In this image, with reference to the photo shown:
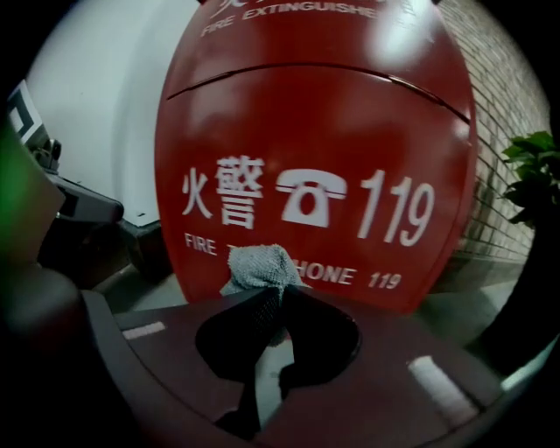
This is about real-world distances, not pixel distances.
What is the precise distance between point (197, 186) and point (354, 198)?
0.134 meters

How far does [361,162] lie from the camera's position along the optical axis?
0.251ft

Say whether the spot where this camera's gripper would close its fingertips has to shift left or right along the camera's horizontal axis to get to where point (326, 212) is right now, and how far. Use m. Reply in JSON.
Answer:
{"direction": "right", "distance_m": 0.039}

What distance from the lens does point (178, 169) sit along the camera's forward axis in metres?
0.110

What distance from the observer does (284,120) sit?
79mm

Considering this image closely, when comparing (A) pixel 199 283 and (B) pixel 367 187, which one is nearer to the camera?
(B) pixel 367 187

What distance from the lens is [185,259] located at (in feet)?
0.487

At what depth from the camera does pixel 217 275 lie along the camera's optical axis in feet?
0.465

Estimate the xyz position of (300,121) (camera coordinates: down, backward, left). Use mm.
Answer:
(-67, -77, -12)

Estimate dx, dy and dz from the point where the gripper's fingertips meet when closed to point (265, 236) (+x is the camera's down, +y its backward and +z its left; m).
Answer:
(-0.039, -0.004, 0.008)

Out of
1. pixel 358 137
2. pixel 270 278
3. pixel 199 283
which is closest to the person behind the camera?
pixel 358 137

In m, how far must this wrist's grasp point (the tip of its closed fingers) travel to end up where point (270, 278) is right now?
0.012

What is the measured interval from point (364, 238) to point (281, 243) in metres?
0.067

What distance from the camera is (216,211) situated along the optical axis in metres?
0.114

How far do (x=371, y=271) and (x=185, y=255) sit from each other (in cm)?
21.0

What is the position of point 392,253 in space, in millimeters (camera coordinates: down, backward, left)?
(28, -90, -91)

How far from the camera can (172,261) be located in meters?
0.158

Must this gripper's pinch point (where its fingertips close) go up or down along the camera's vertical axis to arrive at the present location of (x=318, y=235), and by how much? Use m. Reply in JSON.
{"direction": "up", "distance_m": 0.041}

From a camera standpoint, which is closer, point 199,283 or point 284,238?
point 284,238

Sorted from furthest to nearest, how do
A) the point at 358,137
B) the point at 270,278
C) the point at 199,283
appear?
the point at 199,283, the point at 270,278, the point at 358,137

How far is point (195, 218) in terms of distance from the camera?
122mm

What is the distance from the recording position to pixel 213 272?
0.142 metres

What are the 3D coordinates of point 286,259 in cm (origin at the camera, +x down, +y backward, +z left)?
(3.1, -10.1, -0.3)

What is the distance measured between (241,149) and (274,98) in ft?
0.147

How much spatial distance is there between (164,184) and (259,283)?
15.2cm

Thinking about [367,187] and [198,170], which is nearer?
[367,187]

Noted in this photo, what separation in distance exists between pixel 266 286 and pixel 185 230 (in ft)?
0.365
